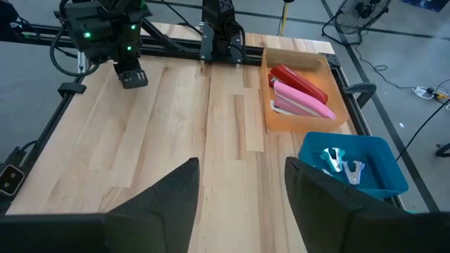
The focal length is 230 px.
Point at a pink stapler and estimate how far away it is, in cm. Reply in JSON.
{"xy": [294, 101], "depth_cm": 54.7}
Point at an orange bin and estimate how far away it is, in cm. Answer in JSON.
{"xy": [308, 63], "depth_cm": 68.6}
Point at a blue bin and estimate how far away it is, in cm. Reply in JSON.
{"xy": [383, 183], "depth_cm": 48.5}
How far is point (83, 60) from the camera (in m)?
0.614
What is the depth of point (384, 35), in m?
2.727
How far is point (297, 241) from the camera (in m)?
0.416
